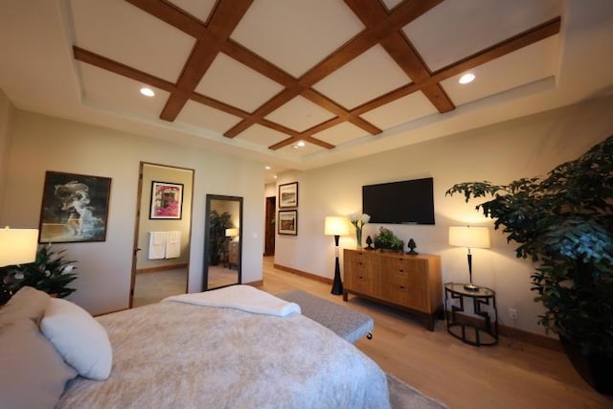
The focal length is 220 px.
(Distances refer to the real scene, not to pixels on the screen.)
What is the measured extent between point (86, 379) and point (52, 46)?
229 centimetres

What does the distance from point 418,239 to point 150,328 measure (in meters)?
3.43

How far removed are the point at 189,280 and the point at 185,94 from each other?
113 inches

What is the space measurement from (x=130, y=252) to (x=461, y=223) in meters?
4.72

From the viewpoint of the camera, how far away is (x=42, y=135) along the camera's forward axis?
2723 mm

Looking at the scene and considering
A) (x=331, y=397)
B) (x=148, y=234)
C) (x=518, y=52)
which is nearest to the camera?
(x=331, y=397)

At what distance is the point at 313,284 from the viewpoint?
4672 mm

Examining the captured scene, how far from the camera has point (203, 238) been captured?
387 centimetres

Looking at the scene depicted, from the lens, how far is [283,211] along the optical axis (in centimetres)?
604

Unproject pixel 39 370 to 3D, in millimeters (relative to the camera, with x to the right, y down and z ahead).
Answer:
(-1006, 625, 830)

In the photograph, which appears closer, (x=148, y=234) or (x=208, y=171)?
(x=208, y=171)

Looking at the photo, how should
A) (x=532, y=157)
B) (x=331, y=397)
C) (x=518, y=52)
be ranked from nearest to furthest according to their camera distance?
(x=331, y=397) → (x=518, y=52) → (x=532, y=157)

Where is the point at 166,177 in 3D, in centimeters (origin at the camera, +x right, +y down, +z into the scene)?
(-330, -63, 517)

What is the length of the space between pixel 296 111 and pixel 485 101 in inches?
86.2

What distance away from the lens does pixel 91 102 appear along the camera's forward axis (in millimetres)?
2574

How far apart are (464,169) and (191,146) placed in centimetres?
427

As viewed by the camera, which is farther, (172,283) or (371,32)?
(172,283)

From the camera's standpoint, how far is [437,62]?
6.50 ft

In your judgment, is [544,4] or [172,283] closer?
[544,4]

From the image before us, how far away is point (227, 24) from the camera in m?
1.60

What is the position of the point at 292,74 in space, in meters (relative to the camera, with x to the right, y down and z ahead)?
(-0.14, -1.27, 2.14)

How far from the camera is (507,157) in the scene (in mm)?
2736

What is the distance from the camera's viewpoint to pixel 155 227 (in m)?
5.13
